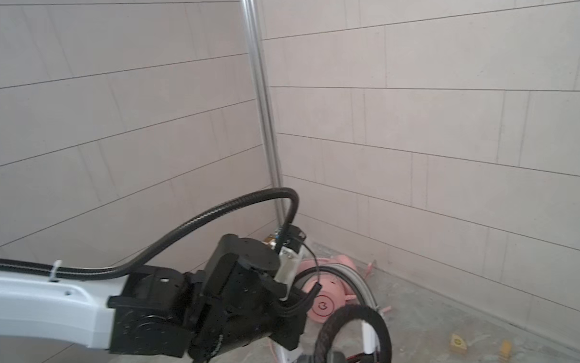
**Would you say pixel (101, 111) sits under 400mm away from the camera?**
No

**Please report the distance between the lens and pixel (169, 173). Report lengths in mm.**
Pixel (169, 173) sits about 846mm away.

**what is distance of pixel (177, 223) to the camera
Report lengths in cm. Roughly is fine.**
88cm or so.

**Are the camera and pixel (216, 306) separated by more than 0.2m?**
Yes

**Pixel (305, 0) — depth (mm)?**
About 773mm.

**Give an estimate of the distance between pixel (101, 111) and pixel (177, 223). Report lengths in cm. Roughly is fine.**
Around 30cm.

